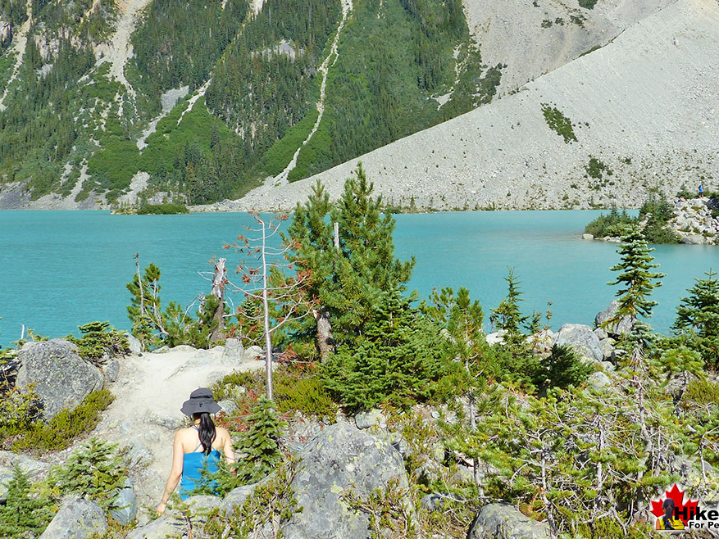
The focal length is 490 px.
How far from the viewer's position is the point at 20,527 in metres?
8.61

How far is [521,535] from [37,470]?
1069cm

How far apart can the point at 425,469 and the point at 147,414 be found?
9186 millimetres

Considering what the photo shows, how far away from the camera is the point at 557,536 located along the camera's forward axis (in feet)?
15.8

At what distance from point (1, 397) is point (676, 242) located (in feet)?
192

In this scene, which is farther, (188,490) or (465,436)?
(465,436)

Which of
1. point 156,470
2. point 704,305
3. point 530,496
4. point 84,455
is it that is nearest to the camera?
point 530,496

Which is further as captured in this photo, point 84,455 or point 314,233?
point 314,233

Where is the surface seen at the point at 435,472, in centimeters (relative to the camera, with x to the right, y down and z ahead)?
(122, 321, 772)

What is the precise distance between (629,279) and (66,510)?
44.8ft

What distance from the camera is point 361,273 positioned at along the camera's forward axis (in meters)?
15.4

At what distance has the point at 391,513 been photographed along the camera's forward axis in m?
5.89

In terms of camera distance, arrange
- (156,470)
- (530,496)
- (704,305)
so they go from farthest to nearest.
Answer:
1. (704,305)
2. (156,470)
3. (530,496)

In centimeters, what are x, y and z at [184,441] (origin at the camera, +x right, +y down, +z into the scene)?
(-227, 226, 668)

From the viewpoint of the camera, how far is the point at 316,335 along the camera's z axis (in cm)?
1628

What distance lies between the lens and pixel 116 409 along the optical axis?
14.5m

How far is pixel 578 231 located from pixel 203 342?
2147 inches

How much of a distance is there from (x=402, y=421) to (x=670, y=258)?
41.6 m

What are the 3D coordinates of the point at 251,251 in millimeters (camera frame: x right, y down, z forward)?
(-2626, -431, 12413)

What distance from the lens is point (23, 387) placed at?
13771 millimetres

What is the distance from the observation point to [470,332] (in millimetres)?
14841

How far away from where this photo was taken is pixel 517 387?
11.9m
